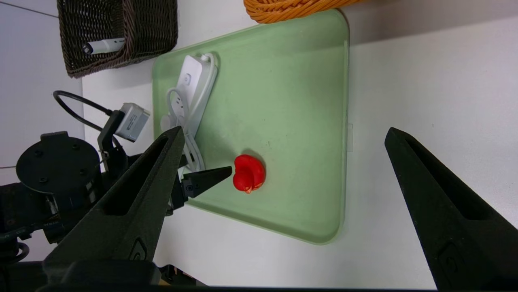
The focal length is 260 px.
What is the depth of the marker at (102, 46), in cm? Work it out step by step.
Physical size ≈ 6.0 cm
Edges: (81, 49), (123, 44)
Apparent size = sqrt((123 - 81)^2 + (49 - 44)^2) = 42 px
Distance from the camera = focal length * physical size / apparent size = 260 * 6.0 / 42 = 37.1 cm
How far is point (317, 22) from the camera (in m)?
0.298
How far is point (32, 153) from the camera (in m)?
0.232
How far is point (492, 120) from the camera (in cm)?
21.2
